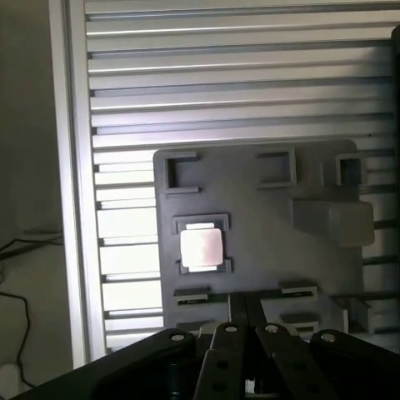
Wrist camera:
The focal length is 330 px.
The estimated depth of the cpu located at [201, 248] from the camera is 32.7 centimetres.
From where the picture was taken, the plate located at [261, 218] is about 34.0 centimetres away.
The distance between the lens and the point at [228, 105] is 34.6 centimetres.
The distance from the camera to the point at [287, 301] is 31.8 centimetres.
